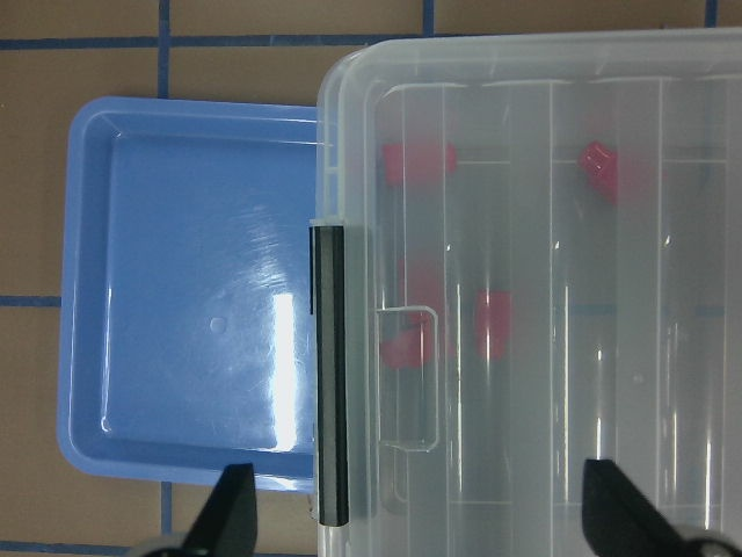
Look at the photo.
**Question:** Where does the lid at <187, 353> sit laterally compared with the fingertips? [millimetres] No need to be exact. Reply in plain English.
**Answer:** I need to move sideways to line up with the lid at <187, 353>, and the move is 186 millimetres left.

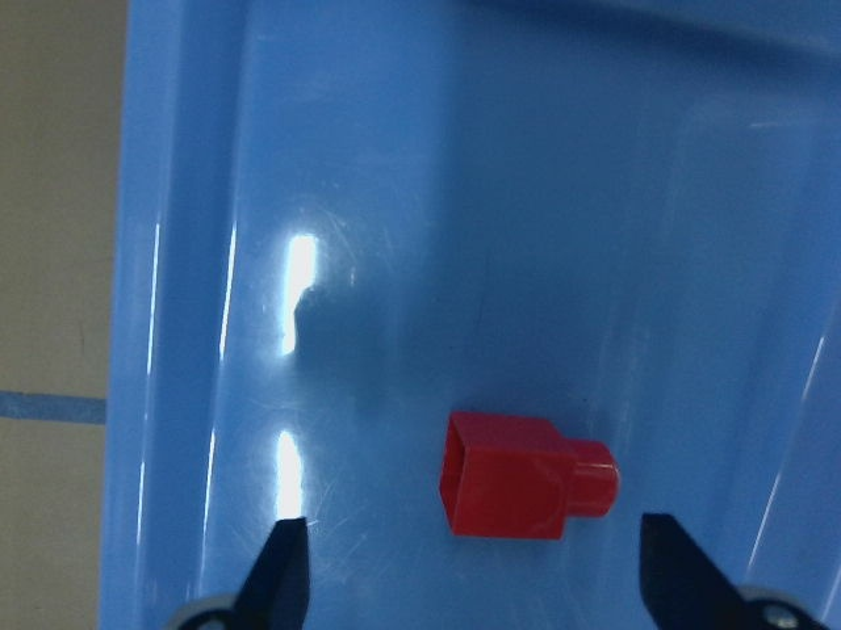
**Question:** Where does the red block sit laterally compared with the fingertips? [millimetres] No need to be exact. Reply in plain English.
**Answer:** I need to move sideways to line up with the red block, and the move is 19 millimetres right.

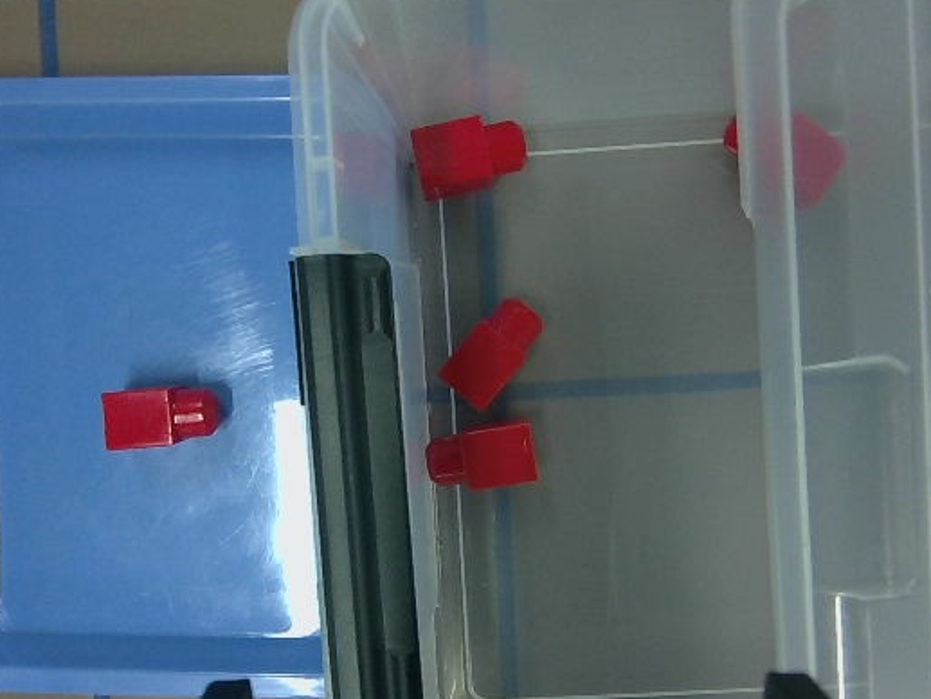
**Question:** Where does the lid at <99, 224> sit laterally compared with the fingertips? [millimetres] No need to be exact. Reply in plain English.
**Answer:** I need to move sideways to line up with the lid at <99, 224>, and the move is 205 millimetres left.

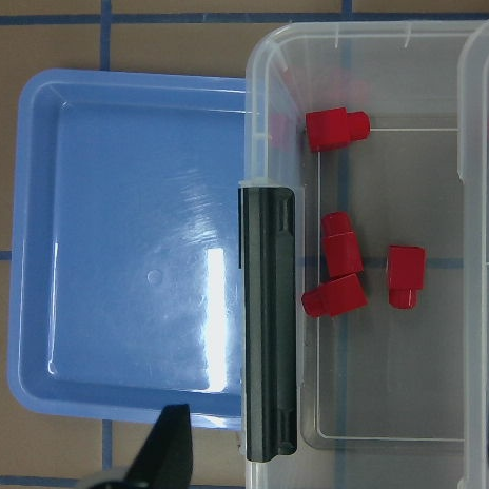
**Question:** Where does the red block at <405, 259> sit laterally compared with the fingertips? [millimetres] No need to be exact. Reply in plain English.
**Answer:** I need to move sideways to line up with the red block at <405, 259>, and the move is 81 millimetres right.

